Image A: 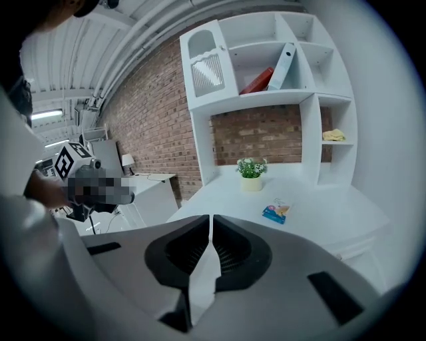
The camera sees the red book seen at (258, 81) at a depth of 427 mm.
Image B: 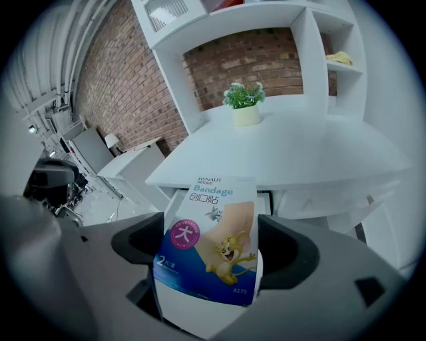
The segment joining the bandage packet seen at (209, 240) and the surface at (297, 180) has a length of 180 mm.
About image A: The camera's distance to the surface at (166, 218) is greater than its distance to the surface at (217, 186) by 365 mm.
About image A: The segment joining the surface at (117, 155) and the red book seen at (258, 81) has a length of 2623 mm.
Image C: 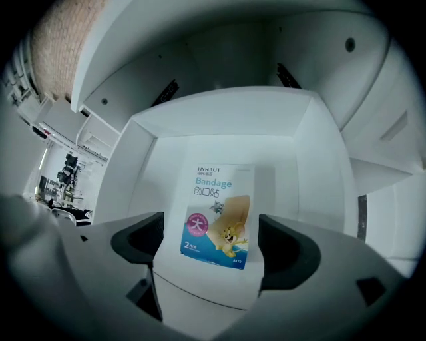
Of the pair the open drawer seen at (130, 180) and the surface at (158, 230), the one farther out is the open drawer seen at (130, 180).
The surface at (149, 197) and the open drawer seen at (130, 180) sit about 68 mm from each other.
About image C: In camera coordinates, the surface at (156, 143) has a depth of 235 mm.
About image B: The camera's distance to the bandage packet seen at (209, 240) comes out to 81 mm.
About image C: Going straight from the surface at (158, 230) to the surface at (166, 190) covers 123 mm.
